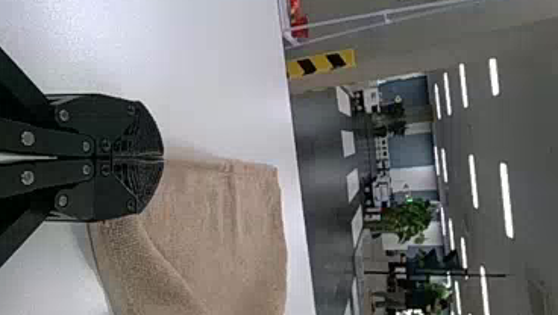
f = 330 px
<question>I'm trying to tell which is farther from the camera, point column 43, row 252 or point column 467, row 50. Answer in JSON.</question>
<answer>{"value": "point column 467, row 50"}</answer>
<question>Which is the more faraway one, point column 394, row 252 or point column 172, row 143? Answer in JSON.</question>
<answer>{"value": "point column 394, row 252"}</answer>
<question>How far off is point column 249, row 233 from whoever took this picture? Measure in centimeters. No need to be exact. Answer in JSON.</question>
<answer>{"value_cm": 38}</answer>
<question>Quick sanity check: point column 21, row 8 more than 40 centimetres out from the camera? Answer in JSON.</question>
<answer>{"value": false}</answer>
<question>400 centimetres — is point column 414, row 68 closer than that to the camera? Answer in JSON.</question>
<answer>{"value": true}</answer>
